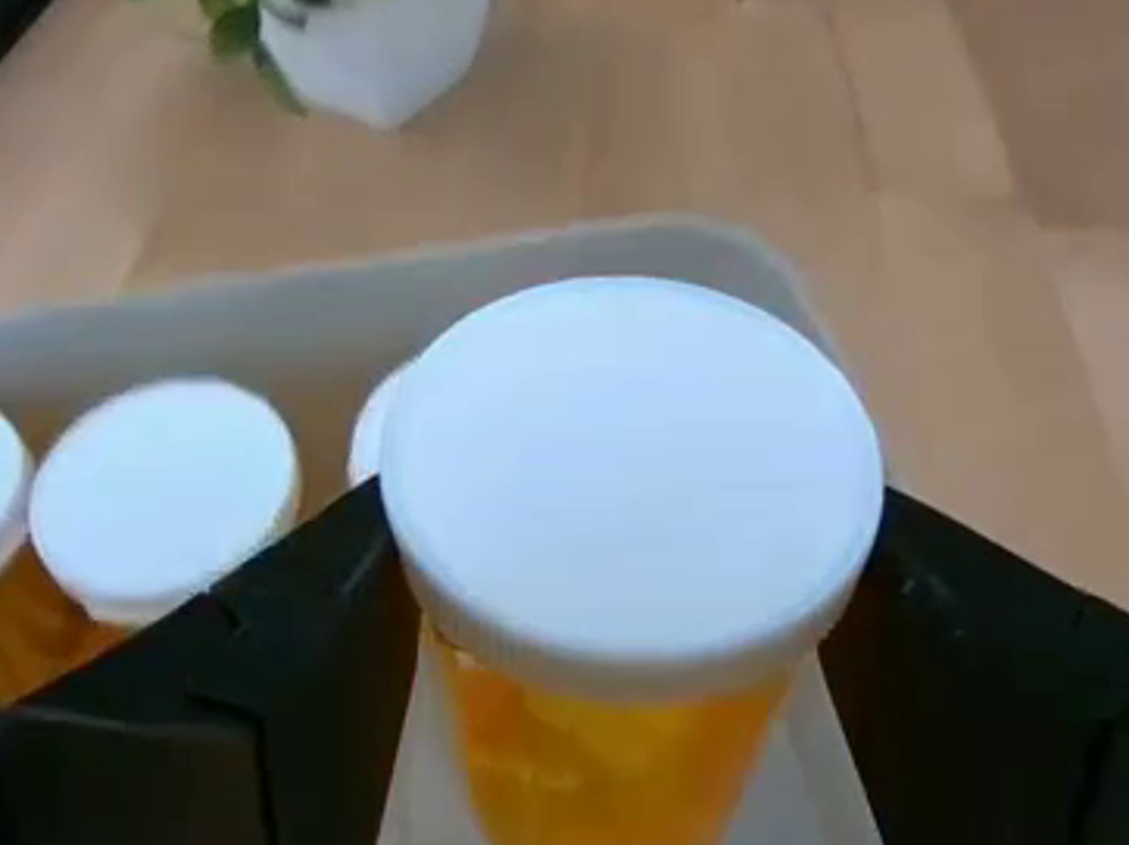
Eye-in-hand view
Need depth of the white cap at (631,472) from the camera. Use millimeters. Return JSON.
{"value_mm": 90}
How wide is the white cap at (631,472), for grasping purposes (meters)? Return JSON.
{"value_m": 0.044}
